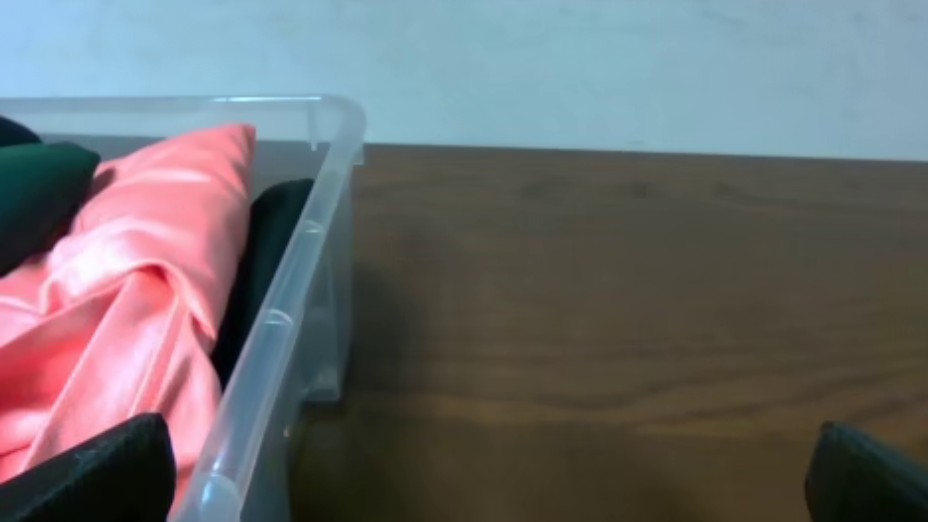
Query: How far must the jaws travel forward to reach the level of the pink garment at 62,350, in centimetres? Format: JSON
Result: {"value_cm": 7.8}
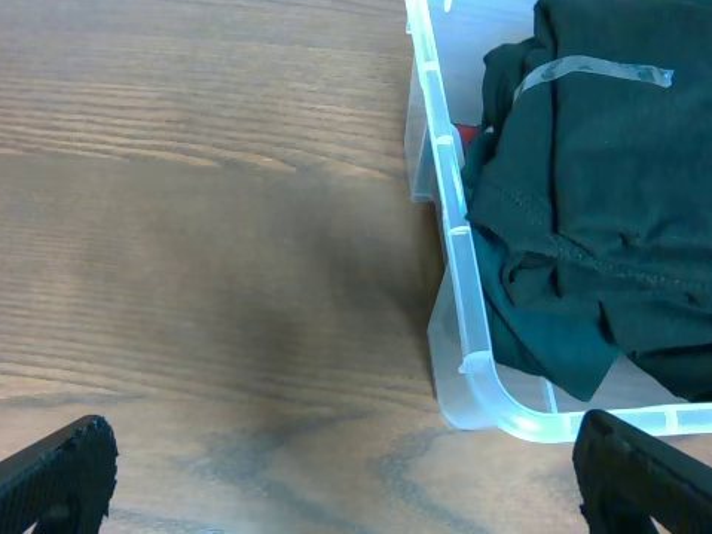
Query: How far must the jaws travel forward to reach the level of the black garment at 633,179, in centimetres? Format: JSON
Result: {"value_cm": 12.2}
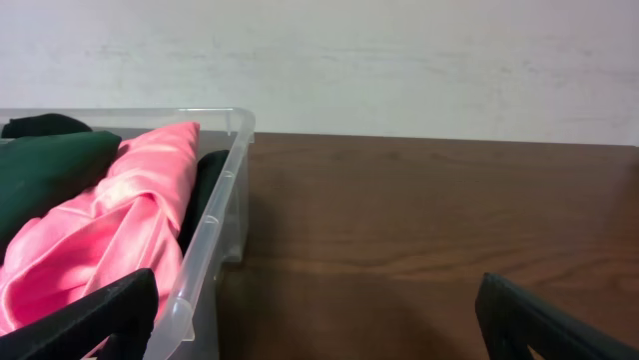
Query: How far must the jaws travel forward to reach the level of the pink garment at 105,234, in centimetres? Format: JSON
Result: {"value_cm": 7.6}
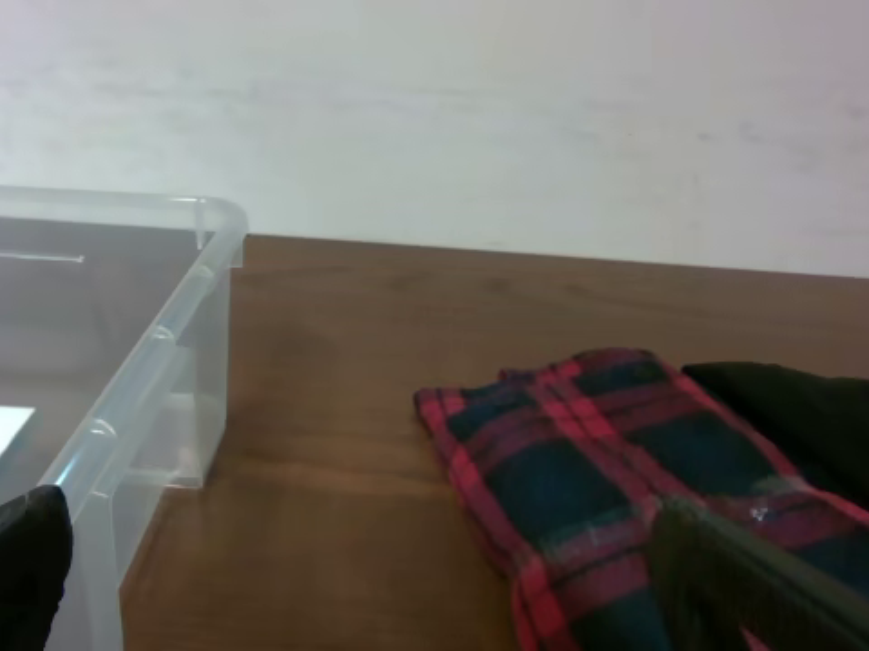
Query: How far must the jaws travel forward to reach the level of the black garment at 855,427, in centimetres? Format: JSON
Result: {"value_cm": 19.5}
